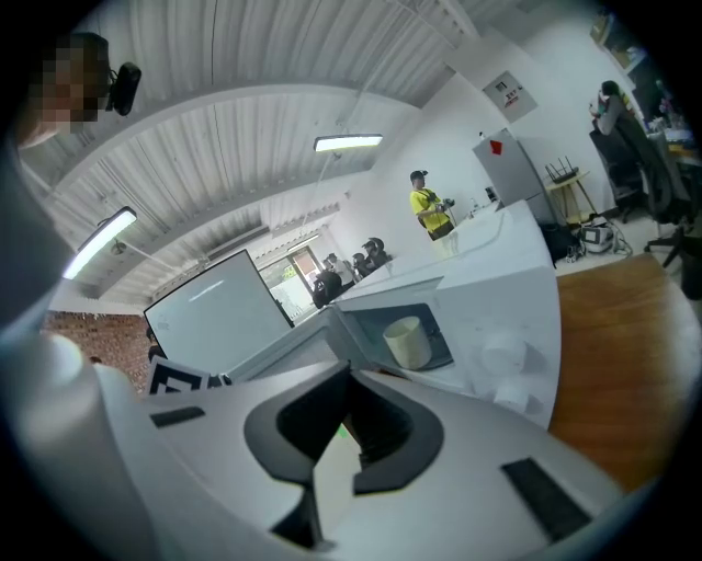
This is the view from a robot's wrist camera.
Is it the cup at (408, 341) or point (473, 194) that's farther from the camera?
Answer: point (473, 194)
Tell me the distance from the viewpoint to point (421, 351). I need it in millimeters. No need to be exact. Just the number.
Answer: 291
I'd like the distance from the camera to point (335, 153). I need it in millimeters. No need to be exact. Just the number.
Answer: 2090
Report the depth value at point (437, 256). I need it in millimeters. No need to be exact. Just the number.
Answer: 241
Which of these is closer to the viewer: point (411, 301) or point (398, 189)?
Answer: point (411, 301)
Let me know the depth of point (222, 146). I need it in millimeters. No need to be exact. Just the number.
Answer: 1211
